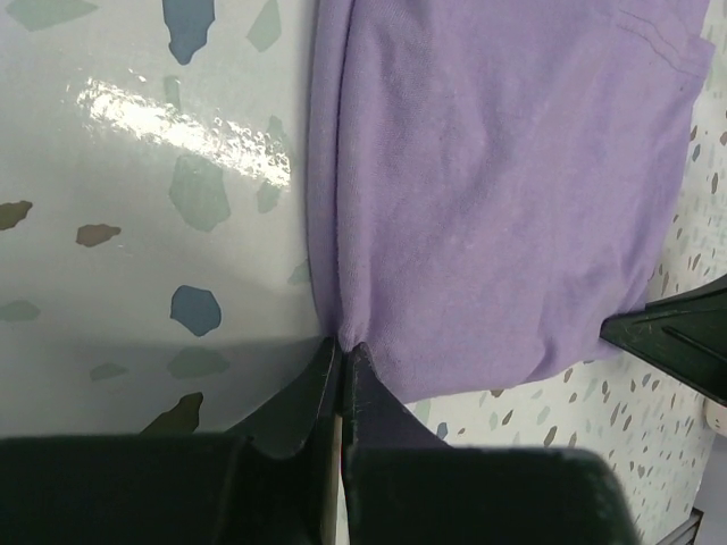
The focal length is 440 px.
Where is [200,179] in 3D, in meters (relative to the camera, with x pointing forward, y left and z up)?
(0.113, 0.044, 0.025)

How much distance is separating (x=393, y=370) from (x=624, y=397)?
292 millimetres

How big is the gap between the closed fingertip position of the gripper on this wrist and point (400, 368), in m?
0.025

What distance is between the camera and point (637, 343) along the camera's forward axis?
0.272m

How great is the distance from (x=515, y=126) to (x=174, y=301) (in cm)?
13.9

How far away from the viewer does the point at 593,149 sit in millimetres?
224

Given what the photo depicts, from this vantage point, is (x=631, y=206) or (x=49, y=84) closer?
(x=49, y=84)

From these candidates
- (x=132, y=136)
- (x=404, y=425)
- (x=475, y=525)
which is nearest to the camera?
(x=475, y=525)

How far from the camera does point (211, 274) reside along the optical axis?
12.0 centimetres

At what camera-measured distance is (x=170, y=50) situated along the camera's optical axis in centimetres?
10.2

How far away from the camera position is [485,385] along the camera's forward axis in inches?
7.85

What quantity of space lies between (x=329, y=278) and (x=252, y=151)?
45mm

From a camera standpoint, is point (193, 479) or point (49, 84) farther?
point (49, 84)

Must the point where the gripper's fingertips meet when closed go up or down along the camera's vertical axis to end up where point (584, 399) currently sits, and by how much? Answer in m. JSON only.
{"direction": "down", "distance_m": 0.061}

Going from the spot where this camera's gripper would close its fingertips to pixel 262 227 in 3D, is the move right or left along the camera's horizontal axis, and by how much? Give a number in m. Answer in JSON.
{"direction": "left", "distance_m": 0.023}

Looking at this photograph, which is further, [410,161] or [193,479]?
[410,161]

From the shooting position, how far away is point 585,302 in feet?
0.805

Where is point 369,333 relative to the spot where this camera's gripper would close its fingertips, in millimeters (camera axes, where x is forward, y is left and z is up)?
(4, -8, 5)

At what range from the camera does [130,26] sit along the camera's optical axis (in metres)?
0.096

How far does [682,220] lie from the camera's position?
0.357 m

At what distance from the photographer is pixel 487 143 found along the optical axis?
0.546 ft

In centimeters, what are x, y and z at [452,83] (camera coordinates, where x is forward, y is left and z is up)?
(14.9, -2.8, 6.5)

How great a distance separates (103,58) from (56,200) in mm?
32

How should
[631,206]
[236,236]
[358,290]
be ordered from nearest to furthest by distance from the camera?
[236,236] → [358,290] → [631,206]

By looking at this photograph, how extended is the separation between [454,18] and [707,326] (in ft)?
0.769

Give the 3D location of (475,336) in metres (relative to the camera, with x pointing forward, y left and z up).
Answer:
(0.188, -0.044, -0.026)

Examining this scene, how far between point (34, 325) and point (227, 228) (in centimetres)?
4.9
